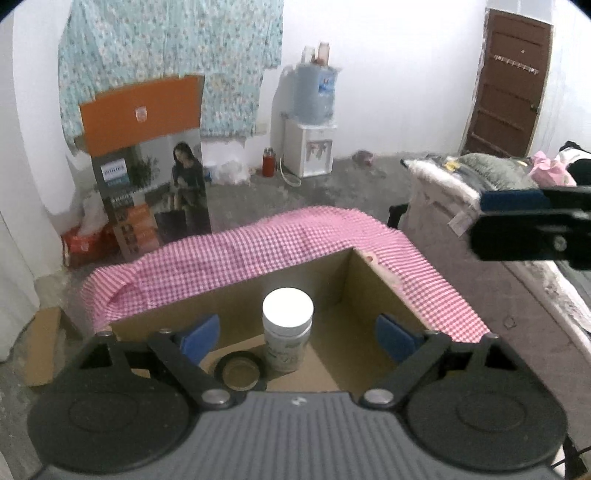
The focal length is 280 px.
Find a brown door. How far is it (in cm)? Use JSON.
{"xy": [506, 85], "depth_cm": 178.4}
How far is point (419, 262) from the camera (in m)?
0.492
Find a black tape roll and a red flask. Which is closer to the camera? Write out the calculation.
Black tape roll: pixel (240, 371), depth: about 30.7 cm
Red flask: pixel (269, 161), depth: about 167.4 cm
Depths: 30.7 < 167.4
Closer: black tape roll
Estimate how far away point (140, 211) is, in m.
0.963
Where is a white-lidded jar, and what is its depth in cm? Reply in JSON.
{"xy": [288, 329], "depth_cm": 25.9}
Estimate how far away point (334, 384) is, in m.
0.310
